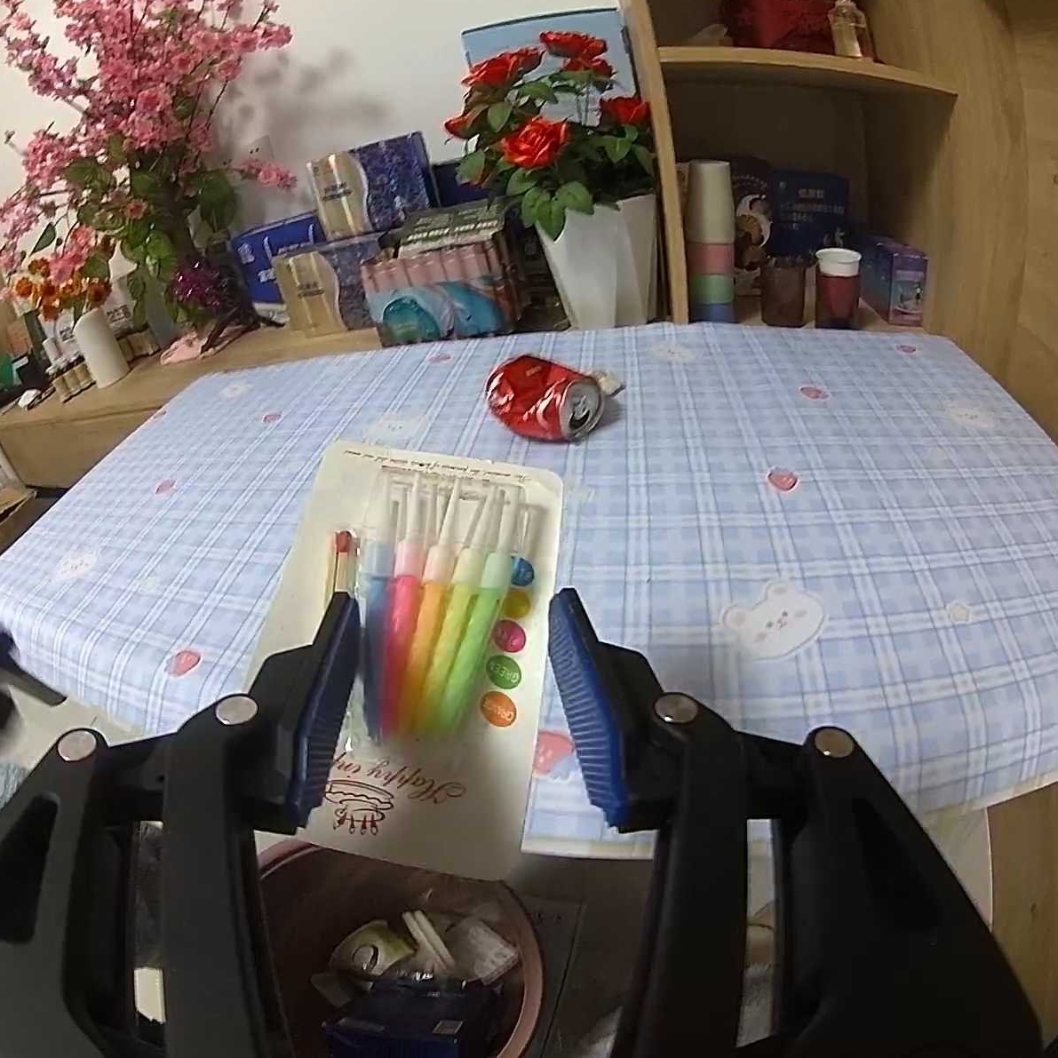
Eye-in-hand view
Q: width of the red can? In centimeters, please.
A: 10.7
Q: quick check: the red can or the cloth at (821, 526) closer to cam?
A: cloth
